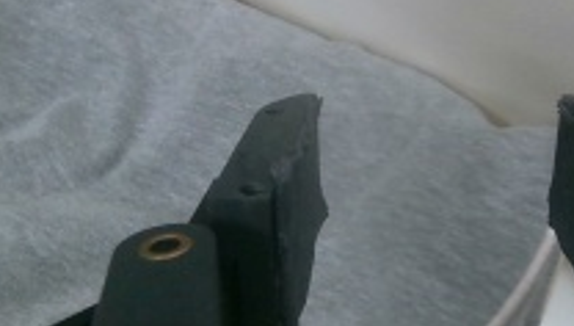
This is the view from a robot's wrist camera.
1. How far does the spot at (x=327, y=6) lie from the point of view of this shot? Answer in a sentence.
The scene depth at the spot at (x=327, y=6) is 18.7 centimetres.
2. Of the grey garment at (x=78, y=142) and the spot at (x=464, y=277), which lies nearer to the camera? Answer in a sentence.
Of the grey garment at (x=78, y=142) and the spot at (x=464, y=277), the shallower in depth is the spot at (x=464, y=277).
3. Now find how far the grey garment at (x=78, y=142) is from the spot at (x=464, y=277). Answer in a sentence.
The segment joining the spot at (x=464, y=277) and the grey garment at (x=78, y=142) has a length of 12.6 centimetres.
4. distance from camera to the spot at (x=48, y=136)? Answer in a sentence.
The depth of the spot at (x=48, y=136) is 19.3 centimetres.
